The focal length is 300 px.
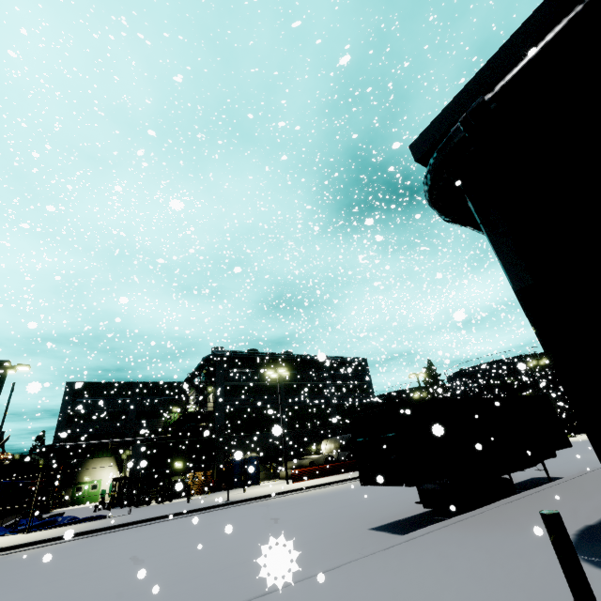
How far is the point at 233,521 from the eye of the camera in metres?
14.2

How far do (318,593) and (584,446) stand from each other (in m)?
34.0

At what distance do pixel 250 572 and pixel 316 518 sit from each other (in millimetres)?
5765

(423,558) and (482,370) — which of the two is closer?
(423,558)

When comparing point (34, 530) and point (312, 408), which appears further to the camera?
point (312, 408)

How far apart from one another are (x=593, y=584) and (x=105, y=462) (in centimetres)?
4959

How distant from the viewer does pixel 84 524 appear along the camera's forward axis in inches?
709

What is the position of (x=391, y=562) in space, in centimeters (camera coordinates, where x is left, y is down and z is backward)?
(-184, 530, -609)

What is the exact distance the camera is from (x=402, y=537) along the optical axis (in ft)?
24.3

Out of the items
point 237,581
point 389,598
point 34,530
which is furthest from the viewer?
point 34,530

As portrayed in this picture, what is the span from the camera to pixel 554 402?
45438 millimetres

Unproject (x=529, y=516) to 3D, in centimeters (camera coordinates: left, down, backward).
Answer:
(-595, 563, -782)

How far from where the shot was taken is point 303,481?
26.6 m

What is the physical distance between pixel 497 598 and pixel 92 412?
1968 inches

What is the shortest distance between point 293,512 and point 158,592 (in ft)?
28.8

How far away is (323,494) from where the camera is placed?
62.6ft

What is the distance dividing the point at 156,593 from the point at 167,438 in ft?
137

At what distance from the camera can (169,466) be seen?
29.8m

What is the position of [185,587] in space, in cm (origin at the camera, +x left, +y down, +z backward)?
(268, 669, -701)

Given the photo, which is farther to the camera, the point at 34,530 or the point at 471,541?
the point at 34,530

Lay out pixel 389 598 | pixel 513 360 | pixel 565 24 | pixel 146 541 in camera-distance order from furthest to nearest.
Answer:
1. pixel 513 360
2. pixel 146 541
3. pixel 565 24
4. pixel 389 598

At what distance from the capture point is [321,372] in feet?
145

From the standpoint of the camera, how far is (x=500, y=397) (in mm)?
13031
